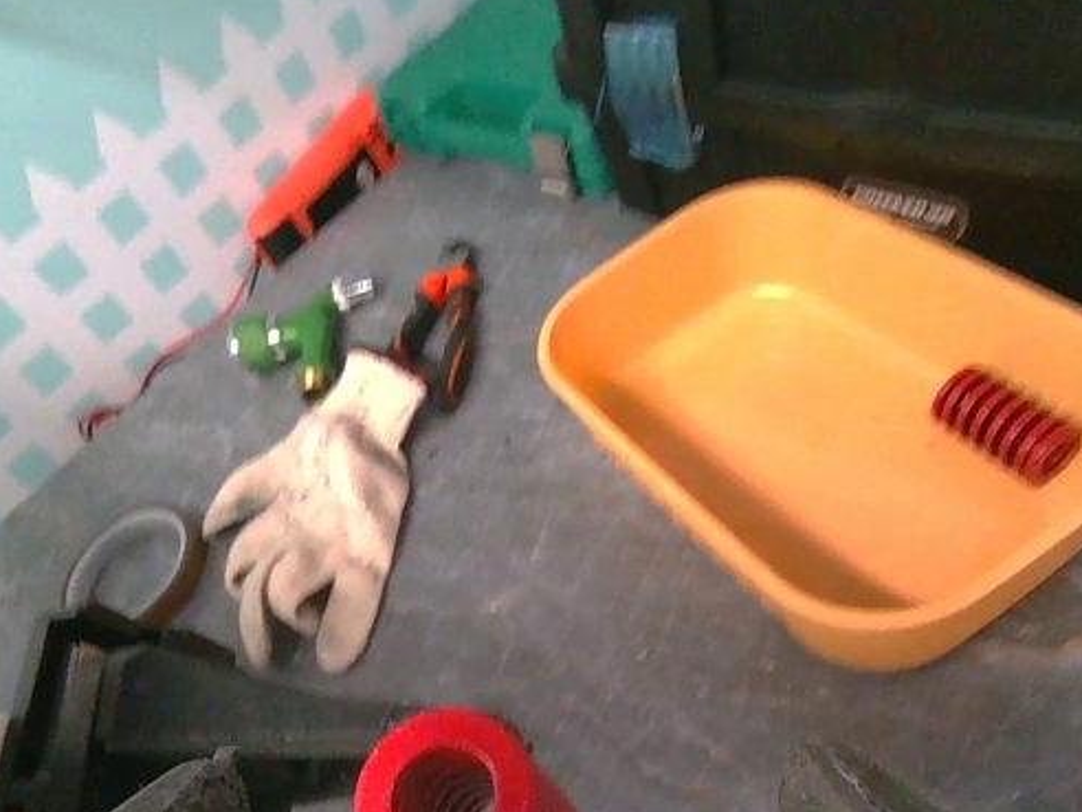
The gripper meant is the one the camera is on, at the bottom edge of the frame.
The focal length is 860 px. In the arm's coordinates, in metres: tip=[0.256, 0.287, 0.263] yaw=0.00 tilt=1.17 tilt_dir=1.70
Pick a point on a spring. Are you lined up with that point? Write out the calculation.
Spring: pixel (1008, 425)
Where the gripper would land, going straight down: below the image
Gap right in the image ~ 0.153 m
Gap up in the image ~ 0.215 m
Image right, in the arm's axes = (cos(yaw), sin(yaw)) = (cos(0.00), sin(0.00)) = (1.000, 0.000)
Image up, in the arm's axes = (-sin(yaw), cos(yaw)) = (0.000, 1.000)
Move = gap right * image right + gap up * image up = 0.153 * (1.000, 0.000) + 0.215 * (0.000, 1.000) = (0.153, 0.215) m
Goal = tip + move = (0.256, 0.287) + (0.153, 0.215) = (0.409, 0.502) m
Distance to move = sqrt(0.153**2 + 0.215**2) = 0.264 m
Lined up (within 0.02 m)? 0.264 >= 0.02, so no
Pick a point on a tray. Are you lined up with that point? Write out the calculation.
Tray: pixel (759, 355)
Where the gripper would land, going straight down: below the image
Gap right in the image ~ 0.067 m
Gap up in the image ~ 0.308 m
Image right, in the arm's axes = (cos(yaw), sin(yaw)) = (cos(0.00), sin(0.00)) = (1.000, 0.000)
Image up, in the arm's axes = (-sin(yaw), cos(yaw)) = (0.000, 1.000)
Move = gap right * image right + gap up * image up = 0.067 * (1.000, 0.000) + 0.308 * (0.000, 1.000) = (0.067, 0.308) m
Goal = tip + move = (0.256, 0.287) + (0.067, 0.308) = (0.323, 0.595) m
Distance to move = sqrt(0.067**2 + 0.308**2) = 0.315 m
Lined up (within 0.02 m)? 0.315 >= 0.02, so no
